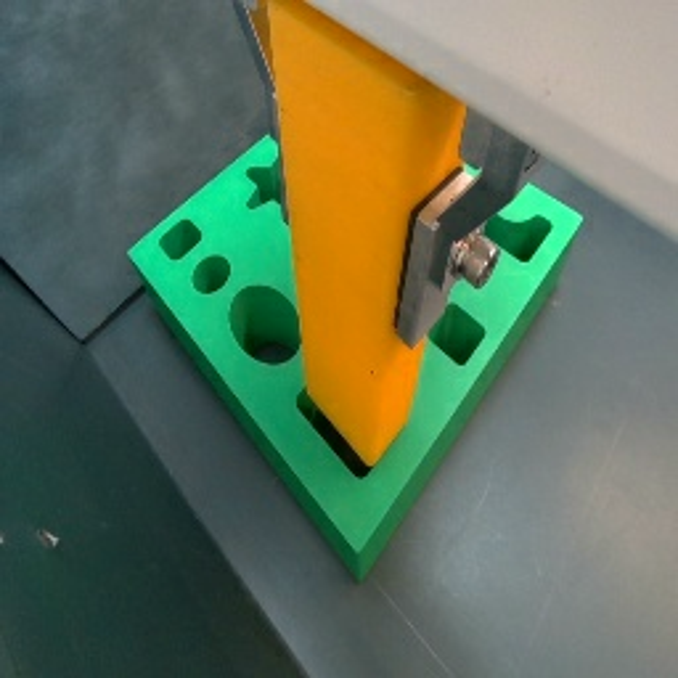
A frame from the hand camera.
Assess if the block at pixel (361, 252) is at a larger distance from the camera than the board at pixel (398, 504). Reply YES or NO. NO.
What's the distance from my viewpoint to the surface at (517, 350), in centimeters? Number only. 29.4
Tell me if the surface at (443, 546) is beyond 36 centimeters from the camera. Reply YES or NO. NO.
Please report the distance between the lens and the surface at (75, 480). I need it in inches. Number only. 7.5
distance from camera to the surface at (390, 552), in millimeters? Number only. 242
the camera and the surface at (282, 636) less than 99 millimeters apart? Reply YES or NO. NO.
